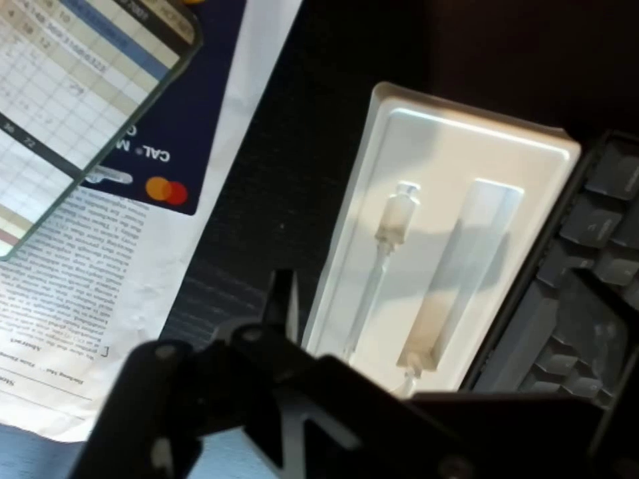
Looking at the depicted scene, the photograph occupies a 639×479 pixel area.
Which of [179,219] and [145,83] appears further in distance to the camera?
[179,219]

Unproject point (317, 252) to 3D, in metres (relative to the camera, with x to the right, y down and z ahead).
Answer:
(-0.001, 0.007, 0.245)

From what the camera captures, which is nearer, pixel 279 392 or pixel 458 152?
pixel 279 392

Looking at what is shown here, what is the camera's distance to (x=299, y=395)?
0.294 feet

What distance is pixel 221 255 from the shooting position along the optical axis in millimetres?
243

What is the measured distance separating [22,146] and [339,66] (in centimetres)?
13.1

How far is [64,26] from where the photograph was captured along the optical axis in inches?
7.02

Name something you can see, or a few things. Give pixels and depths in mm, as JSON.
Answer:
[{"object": "white tray", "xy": [443, 132], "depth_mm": 202}]

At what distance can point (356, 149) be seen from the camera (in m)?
0.219

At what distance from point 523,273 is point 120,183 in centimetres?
19.3

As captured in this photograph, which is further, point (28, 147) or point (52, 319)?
point (52, 319)

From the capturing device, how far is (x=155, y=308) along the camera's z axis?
0.838 feet

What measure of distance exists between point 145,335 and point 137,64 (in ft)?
0.461

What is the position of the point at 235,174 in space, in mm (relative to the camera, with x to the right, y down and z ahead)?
(-38, -29, 223)

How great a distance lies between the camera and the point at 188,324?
0.263m

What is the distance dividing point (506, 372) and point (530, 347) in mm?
21

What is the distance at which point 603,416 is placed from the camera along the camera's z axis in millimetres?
88

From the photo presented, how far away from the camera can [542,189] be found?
0.215m
